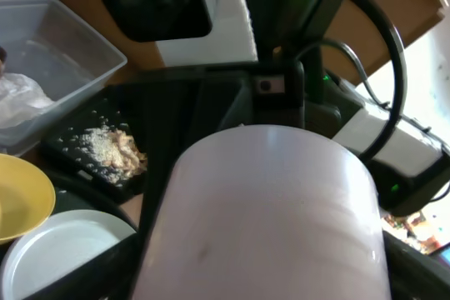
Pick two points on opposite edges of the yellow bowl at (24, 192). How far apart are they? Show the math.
Real span ≈ 9.9 cm
Edge pixels: (24, 161), (24, 233)
Span in pixels = 233 - 161 = 72 px
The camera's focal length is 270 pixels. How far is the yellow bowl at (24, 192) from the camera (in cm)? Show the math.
Depth = focal length * real span / span in pixels = 270 * 9.9 / 72 = 37.1 cm
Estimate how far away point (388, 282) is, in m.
0.080
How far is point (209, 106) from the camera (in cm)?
11.7
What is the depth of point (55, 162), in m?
0.436
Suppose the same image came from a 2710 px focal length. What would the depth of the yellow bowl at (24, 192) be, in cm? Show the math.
Depth = focal length * real span / span in pixels = 2710 * 9.9 / 72 = 372.6 cm
